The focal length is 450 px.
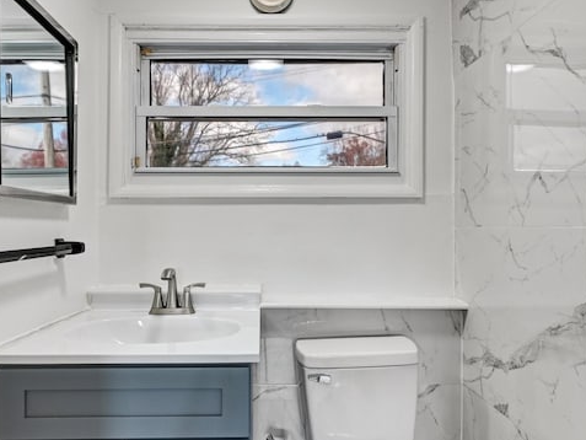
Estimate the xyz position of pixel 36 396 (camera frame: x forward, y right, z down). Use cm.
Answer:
(107, -64, 44)

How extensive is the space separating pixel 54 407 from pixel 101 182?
917 mm

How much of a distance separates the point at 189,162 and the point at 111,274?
54 centimetres

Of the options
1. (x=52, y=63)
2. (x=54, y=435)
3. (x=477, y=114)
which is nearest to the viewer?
(x=54, y=435)

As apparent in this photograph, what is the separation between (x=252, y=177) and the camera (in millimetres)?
1774

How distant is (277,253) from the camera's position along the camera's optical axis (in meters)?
1.77

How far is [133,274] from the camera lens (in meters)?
1.74

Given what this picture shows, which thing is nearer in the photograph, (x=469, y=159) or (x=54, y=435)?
(x=54, y=435)

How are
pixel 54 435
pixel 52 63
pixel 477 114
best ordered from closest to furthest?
1. pixel 54 435
2. pixel 52 63
3. pixel 477 114

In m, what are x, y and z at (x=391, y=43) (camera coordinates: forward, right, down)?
(1.82, 0.39, -0.70)

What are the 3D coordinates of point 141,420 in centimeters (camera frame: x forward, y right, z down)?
(109, -38, 50)

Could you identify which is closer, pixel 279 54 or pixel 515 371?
pixel 515 371

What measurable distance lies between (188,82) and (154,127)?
23 centimetres

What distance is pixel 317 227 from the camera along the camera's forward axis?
5.84 ft

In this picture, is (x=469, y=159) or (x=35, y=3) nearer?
(x=35, y=3)

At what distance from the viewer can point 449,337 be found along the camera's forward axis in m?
1.76

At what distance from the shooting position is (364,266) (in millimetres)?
1791

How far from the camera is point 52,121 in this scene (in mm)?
1348

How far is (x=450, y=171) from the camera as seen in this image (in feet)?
5.97

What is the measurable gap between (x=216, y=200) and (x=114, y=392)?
0.85m

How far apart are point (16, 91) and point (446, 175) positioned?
4.91 feet

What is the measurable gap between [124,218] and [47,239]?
42cm

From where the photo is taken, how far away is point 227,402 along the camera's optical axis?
112 cm
